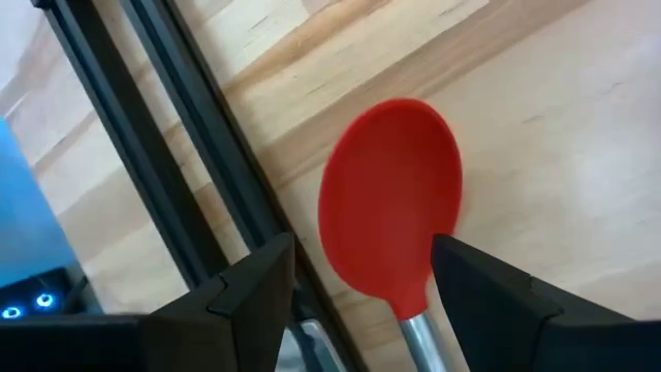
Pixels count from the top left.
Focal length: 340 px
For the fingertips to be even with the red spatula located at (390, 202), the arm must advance 4.3 cm.
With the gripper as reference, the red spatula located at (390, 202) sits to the right.
